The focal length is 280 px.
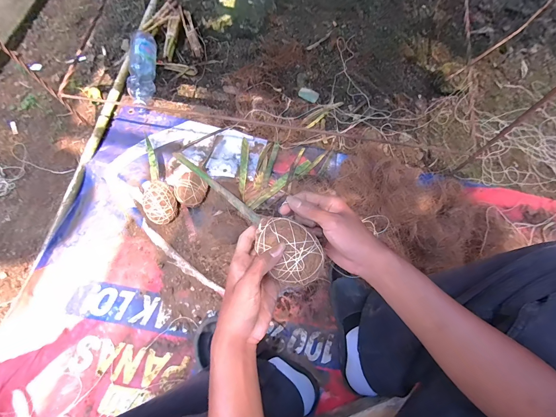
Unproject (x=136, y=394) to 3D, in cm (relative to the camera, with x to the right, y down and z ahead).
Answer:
(-27.7, 36.5, 55.0)

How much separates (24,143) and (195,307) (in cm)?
64.0

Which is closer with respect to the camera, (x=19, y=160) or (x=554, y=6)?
(x=19, y=160)

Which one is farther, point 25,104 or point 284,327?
point 25,104

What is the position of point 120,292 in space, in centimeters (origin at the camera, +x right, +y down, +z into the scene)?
(-34.3, 18.2, 61.2)

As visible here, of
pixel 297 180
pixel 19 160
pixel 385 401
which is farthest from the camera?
pixel 19 160

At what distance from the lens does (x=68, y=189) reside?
67.1 cm

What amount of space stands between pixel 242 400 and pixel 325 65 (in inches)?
32.73

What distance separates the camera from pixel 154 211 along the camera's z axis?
2.010 ft

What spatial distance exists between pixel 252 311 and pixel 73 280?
54.1 cm

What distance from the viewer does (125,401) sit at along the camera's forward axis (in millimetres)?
546

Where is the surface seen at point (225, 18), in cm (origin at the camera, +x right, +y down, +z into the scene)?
(-15.7, -56.8, 84.1)

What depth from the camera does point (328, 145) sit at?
0.73 m

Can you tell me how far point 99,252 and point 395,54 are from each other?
966 millimetres

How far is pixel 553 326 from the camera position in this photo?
294 mm

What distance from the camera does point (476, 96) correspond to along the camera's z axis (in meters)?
0.79

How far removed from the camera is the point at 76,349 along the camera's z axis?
58.1 centimetres

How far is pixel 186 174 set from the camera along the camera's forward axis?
650mm

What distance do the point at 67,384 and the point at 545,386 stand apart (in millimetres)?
754

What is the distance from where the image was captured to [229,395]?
0.890 feet

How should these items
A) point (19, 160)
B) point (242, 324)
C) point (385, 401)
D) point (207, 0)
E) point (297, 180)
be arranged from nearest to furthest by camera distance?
point (242, 324) < point (385, 401) < point (297, 180) < point (19, 160) < point (207, 0)

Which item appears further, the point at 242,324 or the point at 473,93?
the point at 473,93

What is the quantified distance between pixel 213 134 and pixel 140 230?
0.31 meters
